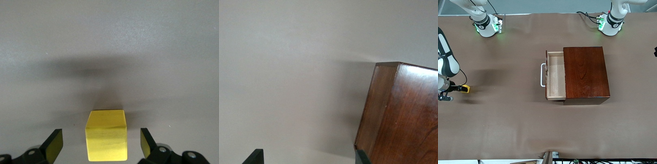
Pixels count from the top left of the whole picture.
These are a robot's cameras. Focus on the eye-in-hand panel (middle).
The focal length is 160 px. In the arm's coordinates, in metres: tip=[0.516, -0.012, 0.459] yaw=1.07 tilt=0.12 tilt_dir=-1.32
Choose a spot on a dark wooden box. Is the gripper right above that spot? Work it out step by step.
Dark wooden box: pixel (402, 125)
Where the gripper would land: (327, 94)
Gap right in the image ~ 0.203 m
Gap up in the image ~ -0.053 m
Image right, in the arm's axes = (cos(yaw), sin(yaw)) = (cos(1.07), sin(1.07)) = (0.480, 0.877)
Image up, in the arm's axes = (-sin(yaw), cos(yaw)) = (-0.877, 0.480)
Move = gap right * image right + gap up * image up = 0.203 * (0.480, 0.877) + (-0.053) * (-0.877, 0.480) = (0.144, 0.153) m
New position = tip + move = (0.516, -0.012) + (0.144, 0.153) = (0.660, 0.141) m
Distance to move = sqrt(0.144**2 + 0.153**2) = 0.210 m
Lined up (within 0.02 m)? 0.210 >= 0.02, so no
